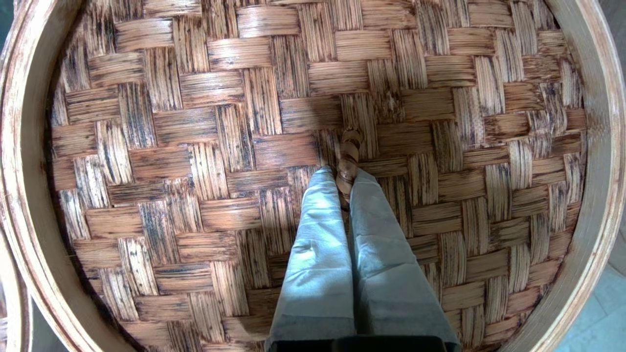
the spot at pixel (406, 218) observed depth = 0.152 metres
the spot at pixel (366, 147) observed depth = 0.145 metres
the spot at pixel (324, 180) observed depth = 0.125 metres
